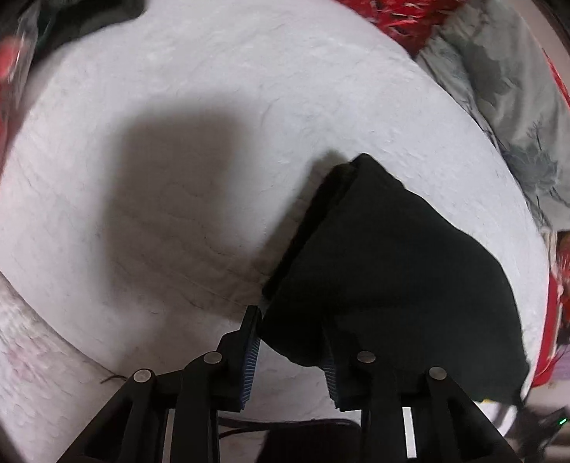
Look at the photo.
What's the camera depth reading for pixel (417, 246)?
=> 17.3 cm
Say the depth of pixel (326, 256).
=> 15.2 cm
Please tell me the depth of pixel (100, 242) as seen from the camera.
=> 12.6 cm
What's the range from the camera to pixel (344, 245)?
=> 15.8 cm
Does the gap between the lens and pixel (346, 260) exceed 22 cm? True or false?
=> False
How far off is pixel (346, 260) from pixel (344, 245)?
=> 1.0 cm
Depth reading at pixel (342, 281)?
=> 14.8 cm
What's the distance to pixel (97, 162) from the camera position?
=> 13.1 cm
